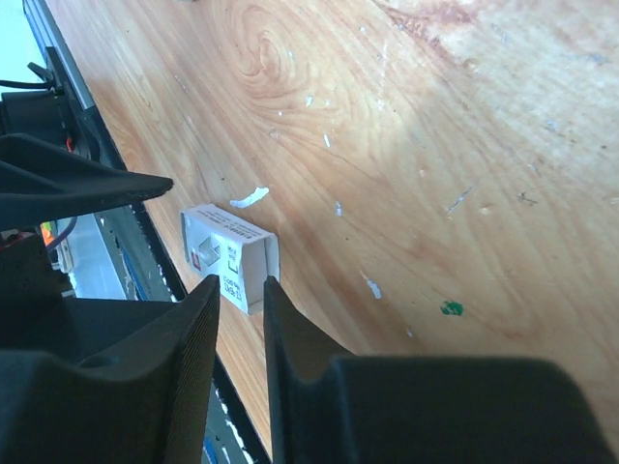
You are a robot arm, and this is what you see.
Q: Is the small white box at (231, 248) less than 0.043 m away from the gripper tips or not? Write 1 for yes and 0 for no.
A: 1
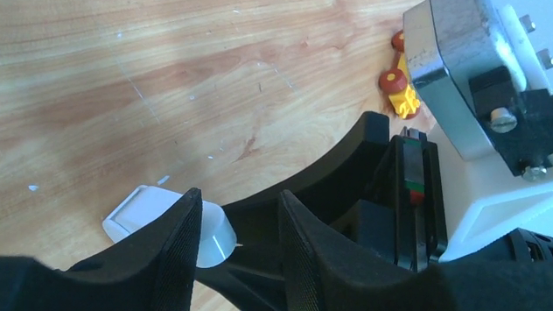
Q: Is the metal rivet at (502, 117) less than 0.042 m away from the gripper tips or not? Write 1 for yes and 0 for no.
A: 0
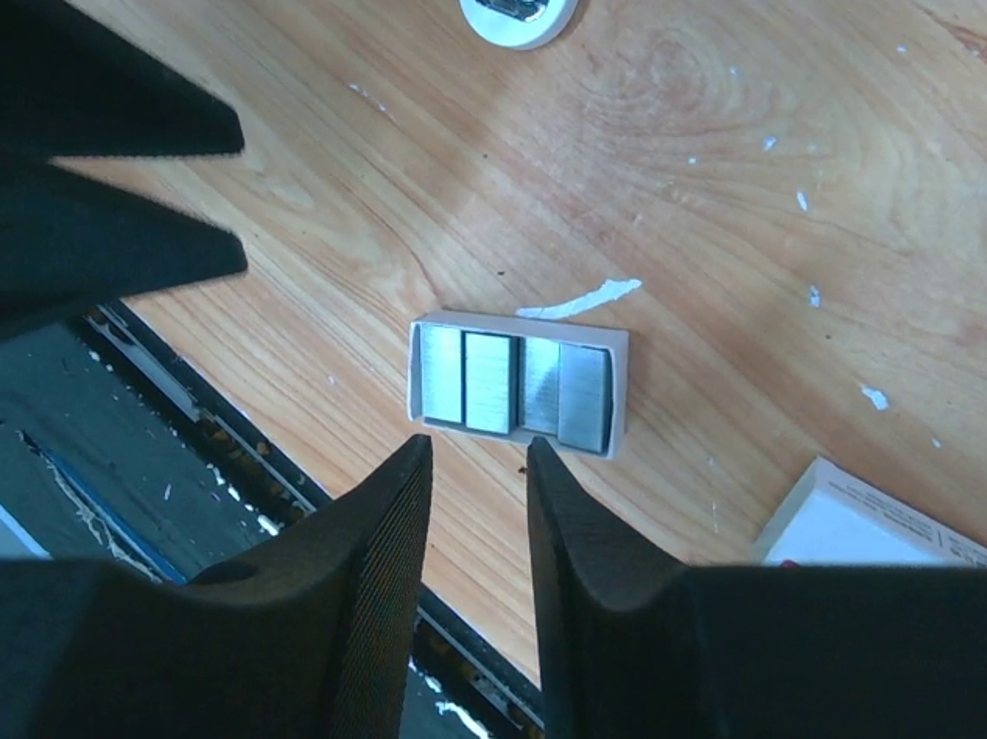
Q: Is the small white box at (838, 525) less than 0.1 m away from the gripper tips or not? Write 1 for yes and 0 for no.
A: 1
